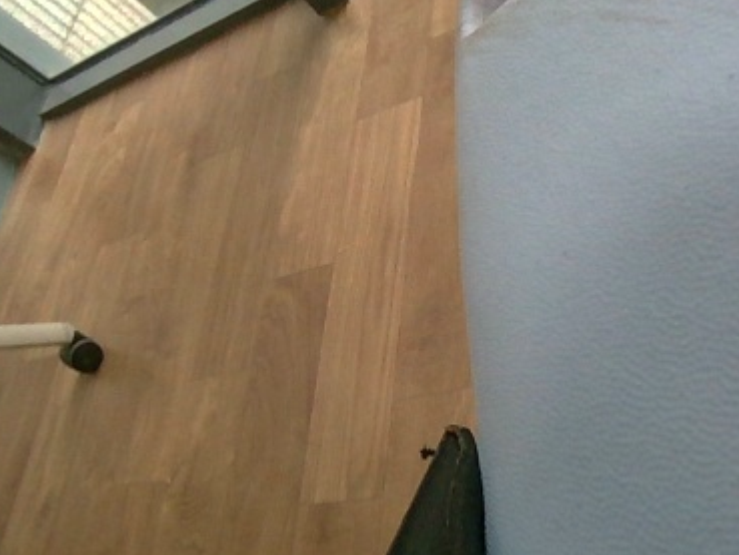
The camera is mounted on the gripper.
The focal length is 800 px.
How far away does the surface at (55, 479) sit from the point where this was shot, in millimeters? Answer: 1096 mm
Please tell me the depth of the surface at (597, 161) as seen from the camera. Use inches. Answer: 2.7 in
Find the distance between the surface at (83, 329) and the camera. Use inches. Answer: 49.0 in
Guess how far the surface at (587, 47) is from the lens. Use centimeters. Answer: 7.2 cm
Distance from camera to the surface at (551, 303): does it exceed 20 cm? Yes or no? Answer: no
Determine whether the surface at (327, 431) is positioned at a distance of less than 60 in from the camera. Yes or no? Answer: yes
